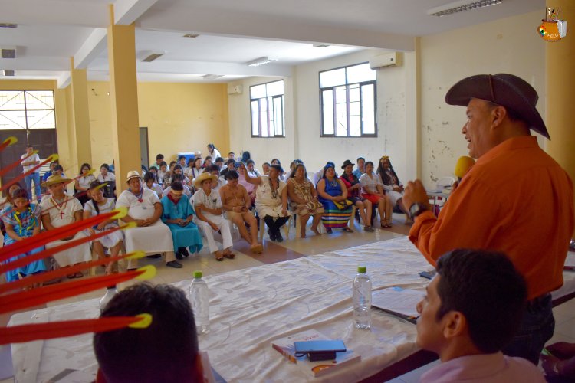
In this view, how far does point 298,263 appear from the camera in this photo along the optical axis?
2.69 metres

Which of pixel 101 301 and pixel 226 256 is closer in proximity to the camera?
pixel 101 301

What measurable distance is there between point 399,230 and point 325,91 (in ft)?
16.9

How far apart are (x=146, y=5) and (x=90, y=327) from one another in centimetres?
539

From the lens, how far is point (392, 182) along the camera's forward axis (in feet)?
26.4

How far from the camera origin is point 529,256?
148 cm

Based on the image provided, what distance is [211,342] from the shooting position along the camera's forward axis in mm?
1795

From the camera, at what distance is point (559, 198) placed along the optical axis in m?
1.50

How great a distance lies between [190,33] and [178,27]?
297 millimetres

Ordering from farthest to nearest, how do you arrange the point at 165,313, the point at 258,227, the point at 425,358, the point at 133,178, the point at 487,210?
the point at 258,227 > the point at 133,178 > the point at 425,358 > the point at 487,210 > the point at 165,313

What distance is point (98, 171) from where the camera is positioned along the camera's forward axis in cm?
1352

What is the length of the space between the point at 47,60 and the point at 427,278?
9.88 m

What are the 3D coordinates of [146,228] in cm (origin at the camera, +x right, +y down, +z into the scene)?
(-163, 43, 553)

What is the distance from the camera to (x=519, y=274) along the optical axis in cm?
114

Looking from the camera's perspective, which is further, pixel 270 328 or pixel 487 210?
pixel 270 328

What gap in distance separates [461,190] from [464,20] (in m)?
6.84

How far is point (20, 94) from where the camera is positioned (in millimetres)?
14258

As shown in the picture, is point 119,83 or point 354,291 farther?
point 119,83

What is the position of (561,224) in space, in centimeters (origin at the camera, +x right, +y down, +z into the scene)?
(87, 11, 152)

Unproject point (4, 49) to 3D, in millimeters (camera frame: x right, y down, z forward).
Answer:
(-4944, -2489, 8406)

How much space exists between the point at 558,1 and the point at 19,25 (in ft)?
22.5

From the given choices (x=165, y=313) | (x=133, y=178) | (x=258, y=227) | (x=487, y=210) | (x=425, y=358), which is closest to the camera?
(x=165, y=313)

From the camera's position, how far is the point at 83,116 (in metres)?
9.76
